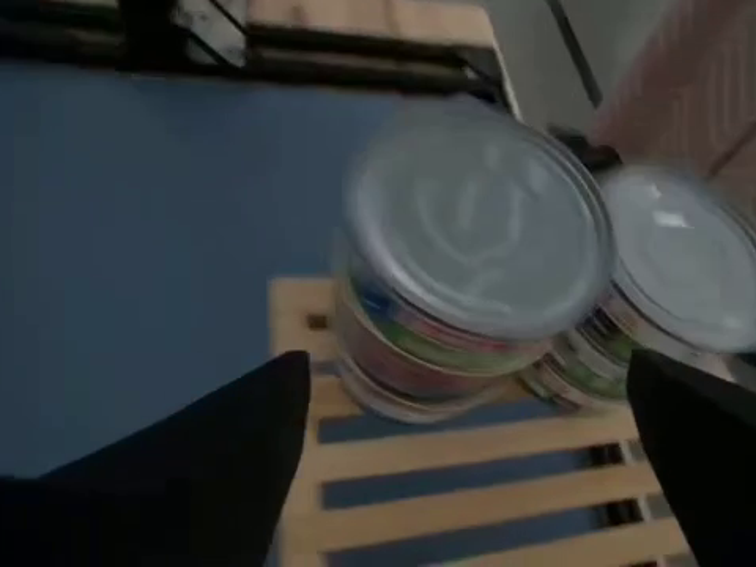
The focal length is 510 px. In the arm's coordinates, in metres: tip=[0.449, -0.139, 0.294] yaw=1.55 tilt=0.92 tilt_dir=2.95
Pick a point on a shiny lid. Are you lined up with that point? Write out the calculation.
Shiny lid: at (698, 276)
Spot straight below the gripper: (377, 484)
Error right in the picture ≈ 0.103 m
Error up in the picture ≈ 0.061 m
Picture right, in the arm's axes = (cos(yaw), sin(yaw)) = (cos(1.55), sin(1.55)) = (0.021, 1.000)
Picture up, in the arm's axes = (-sin(yaw), cos(yaw)) = (-1.000, 0.021)
Move = error right × picture right + error up × picture up = 0.103 × (0.021, 1.000) + 0.061 × (-1.000, 0.021) = (-0.059, 0.104) m
Target = tip + move = (0.449, -0.139) + (-0.059, 0.104) = (0.390, -0.035) m
Distance to move = √((-0.059)² + 0.104²) = 0.120 m
Lined up (within 0.02 m)? 0.120 ≥ 0.02, so no
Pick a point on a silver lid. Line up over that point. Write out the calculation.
Silver lid: at (478, 222)
Spot straight below the gripper: (377, 484)
Error right in the picture ≈ 0.012 m
Error up in the picture ≈ 0.059 m
Picture right, in the arm's axes = (cos(yaw), sin(yaw)) = (cos(1.55), sin(1.55)) = (0.021, 1.000)
Picture up, in the arm's axes = (-sin(yaw), cos(yaw)) = (-1.000, 0.021)
Move = error right × picture right + error up × picture up = 0.012 × (0.021, 1.000) + 0.059 × (-1.000, 0.021) = (-0.059, 0.013) m
Target = tip + move = (0.449, -0.139) + (-0.059, 0.013) = (0.390, -0.126) m
Distance to move = √((-0.059)² + 0.013²) = 0.060 m
Lined up before moving (within 0.02 m)? 0.060 ≥ 0.02, so no
